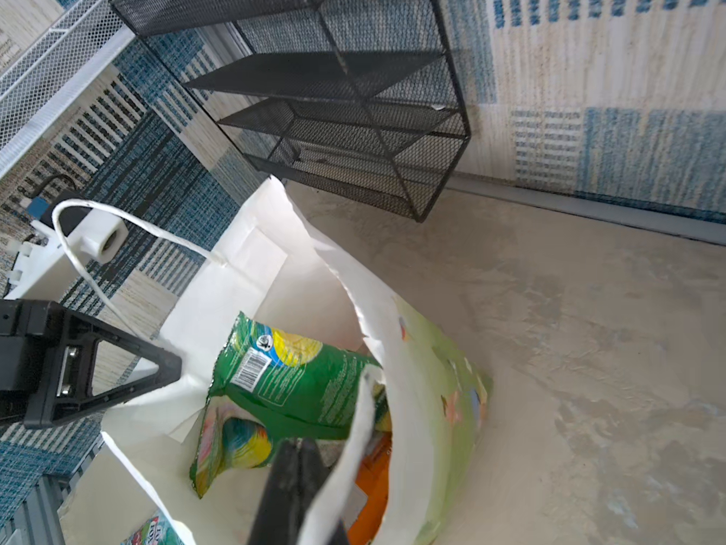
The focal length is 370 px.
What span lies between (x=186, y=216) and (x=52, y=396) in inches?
19.54

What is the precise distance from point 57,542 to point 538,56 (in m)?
0.855

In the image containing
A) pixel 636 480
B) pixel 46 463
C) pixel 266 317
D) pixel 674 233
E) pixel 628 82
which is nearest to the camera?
pixel 266 317

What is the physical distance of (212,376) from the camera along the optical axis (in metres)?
0.245

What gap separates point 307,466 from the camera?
0.082 m

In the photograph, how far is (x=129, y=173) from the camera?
20.94 inches

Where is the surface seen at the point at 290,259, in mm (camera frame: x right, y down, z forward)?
(-56, -9, 270)

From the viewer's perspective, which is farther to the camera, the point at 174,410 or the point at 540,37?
the point at 540,37

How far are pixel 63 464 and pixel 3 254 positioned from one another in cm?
38.5

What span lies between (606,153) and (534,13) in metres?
0.161

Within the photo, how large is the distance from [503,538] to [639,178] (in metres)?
0.356

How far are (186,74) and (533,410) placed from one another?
0.644m

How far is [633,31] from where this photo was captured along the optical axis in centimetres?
33.1

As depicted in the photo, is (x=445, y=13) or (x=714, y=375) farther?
(x=445, y=13)

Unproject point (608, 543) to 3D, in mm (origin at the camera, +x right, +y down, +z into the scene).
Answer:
(179, 191, 326)

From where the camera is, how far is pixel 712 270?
0.395m

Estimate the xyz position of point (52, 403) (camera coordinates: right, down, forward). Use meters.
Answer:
(-0.182, 0.073, 0.188)

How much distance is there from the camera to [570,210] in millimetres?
478

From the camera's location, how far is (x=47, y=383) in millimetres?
189

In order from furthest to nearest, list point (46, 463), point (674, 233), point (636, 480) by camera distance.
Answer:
point (46, 463) > point (674, 233) > point (636, 480)

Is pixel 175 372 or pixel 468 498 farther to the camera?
pixel 468 498

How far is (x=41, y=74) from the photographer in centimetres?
38.6

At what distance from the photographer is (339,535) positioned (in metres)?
0.067
